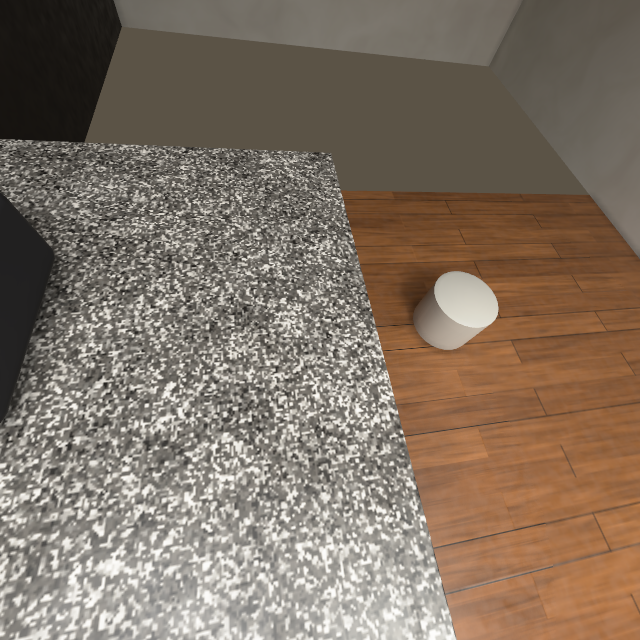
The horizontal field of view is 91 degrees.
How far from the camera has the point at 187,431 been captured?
1.238ft

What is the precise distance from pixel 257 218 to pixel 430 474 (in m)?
1.201

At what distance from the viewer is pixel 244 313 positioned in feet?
1.525

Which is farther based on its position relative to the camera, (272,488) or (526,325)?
(526,325)

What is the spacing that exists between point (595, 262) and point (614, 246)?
11.03 inches

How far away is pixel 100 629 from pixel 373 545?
271 mm

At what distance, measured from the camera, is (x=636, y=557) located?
1217 mm

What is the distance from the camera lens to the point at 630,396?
1.568 metres

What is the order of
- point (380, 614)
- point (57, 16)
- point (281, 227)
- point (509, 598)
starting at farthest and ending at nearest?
point (57, 16)
point (509, 598)
point (281, 227)
point (380, 614)

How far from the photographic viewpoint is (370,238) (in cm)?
184.0

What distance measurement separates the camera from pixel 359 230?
1.858m

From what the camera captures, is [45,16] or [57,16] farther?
[57,16]

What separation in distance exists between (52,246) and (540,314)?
2.074 meters

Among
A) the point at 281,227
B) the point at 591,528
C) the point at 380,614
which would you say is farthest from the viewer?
the point at 591,528

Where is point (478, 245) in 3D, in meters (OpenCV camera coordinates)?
(0.986, -0.464, 1.942)

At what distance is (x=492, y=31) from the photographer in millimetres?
3016

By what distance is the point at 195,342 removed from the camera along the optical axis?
0.432m

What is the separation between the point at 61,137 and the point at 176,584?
2196mm

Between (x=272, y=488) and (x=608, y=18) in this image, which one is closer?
(x=272, y=488)

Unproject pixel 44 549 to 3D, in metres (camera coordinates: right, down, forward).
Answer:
(-0.272, 0.227, 0.309)

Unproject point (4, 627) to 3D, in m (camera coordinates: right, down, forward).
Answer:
(-0.283, 0.276, 0.280)

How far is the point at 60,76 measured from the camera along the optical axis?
1680 millimetres

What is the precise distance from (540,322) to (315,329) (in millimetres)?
1744
